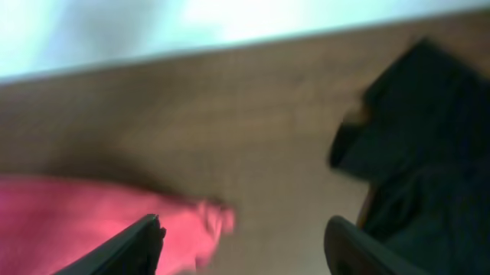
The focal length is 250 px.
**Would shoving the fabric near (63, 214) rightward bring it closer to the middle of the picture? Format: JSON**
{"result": "yes"}

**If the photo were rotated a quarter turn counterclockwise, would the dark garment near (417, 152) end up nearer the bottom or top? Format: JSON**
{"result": "top"}

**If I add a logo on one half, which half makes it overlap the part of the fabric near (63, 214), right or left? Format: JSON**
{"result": "left"}

